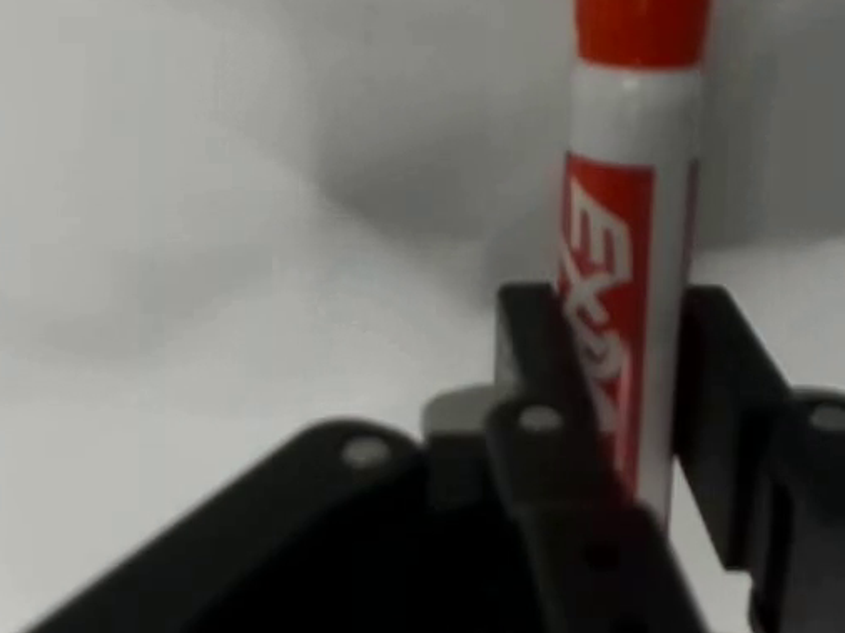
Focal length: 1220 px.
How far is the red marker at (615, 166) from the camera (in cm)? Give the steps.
True span ≈ 1.6 cm
Opposite edges: (565, 161), (696, 174)
Apparent span = √((696 - 565)² + (174 - 161)²) = 132 px
Depth = focal length × true span / apparent span = 1220 × 1.6 / 132 = 14.8 cm
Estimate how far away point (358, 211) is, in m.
0.18
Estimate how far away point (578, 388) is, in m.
0.14
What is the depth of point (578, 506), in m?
0.10
